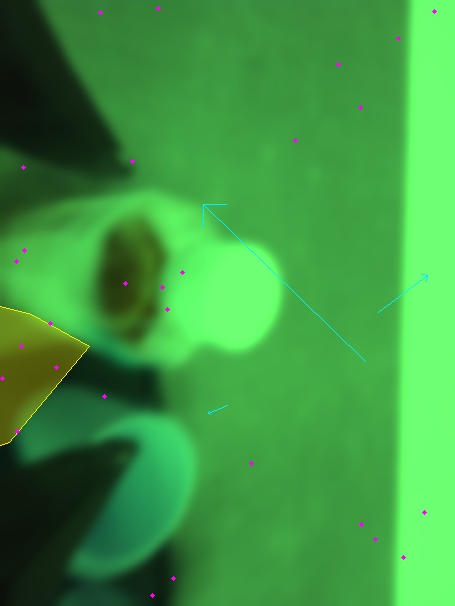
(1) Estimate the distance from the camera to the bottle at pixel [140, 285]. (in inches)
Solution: Depth: 5.3 in.
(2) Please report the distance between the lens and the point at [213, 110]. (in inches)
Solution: 14.6 in.
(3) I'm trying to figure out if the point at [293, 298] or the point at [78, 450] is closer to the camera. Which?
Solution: The point at [78, 450], it seems.
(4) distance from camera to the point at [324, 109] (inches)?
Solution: Maybe 18.3 in.
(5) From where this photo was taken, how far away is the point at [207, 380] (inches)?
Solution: 16.1 in or so.
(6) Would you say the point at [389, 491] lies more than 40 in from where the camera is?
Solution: No.
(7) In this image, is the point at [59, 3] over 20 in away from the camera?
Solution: No.
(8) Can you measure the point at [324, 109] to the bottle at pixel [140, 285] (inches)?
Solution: Around 16.3 in.
